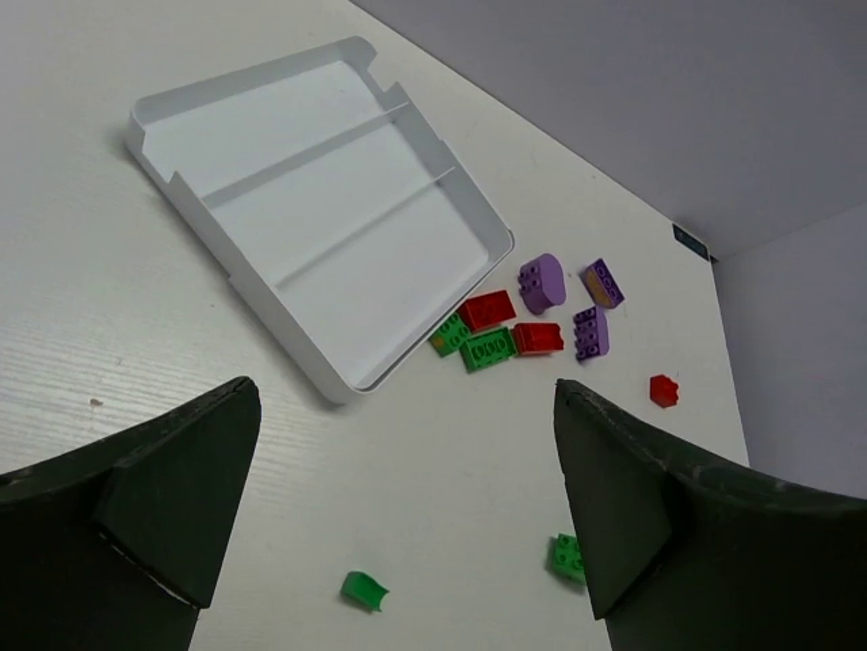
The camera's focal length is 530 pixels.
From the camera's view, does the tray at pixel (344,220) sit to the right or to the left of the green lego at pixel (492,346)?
Left
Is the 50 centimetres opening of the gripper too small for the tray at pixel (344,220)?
No
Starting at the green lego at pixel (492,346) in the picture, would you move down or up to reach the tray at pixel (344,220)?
Up
